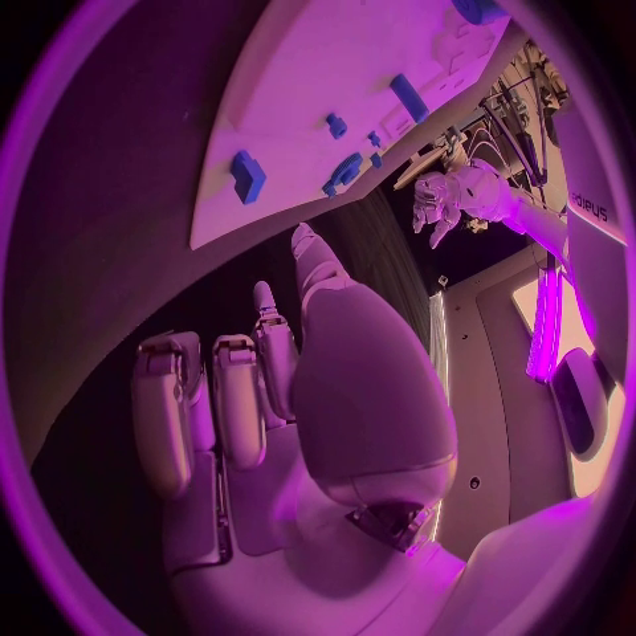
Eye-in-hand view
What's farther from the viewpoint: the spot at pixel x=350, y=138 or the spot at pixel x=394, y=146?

spot at pixel x=394, y=146

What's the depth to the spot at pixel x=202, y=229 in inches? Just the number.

5.5

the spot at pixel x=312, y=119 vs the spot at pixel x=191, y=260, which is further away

spot at pixel x=191, y=260

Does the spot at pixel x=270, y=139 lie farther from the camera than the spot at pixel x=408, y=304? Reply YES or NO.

NO.

